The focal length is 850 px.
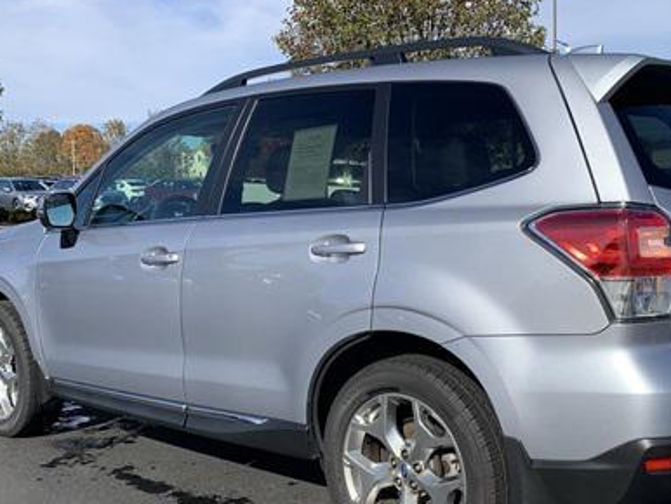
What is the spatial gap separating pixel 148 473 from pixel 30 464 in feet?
2.31

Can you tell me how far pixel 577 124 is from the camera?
116 inches

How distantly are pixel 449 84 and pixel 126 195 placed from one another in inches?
81.0

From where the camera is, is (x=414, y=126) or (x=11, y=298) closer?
(x=414, y=126)

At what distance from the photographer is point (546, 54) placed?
3229 millimetres

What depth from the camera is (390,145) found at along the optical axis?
346cm

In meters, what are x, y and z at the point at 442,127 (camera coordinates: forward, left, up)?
(3.32, -0.42, 0.48)

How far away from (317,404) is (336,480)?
320mm

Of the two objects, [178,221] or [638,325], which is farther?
[178,221]

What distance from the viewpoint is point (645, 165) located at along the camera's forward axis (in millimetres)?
2922

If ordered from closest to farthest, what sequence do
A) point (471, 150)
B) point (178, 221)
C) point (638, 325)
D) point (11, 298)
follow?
1. point (638, 325)
2. point (471, 150)
3. point (178, 221)
4. point (11, 298)

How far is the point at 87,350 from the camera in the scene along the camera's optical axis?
4622mm

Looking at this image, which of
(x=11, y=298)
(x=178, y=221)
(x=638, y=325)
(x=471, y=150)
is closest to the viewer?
(x=638, y=325)

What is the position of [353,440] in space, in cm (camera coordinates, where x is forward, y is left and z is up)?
(339, -7, -75)

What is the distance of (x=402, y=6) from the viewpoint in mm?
13601

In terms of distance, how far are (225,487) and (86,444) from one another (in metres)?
1.25

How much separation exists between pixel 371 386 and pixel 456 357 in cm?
42

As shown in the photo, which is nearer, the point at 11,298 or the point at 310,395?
the point at 310,395

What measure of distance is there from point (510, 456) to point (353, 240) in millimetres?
1020

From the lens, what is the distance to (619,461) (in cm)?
268

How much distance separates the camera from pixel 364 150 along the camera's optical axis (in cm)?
353

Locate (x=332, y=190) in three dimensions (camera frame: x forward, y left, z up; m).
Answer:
(3.60, 0.01, 0.26)

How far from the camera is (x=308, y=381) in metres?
3.49
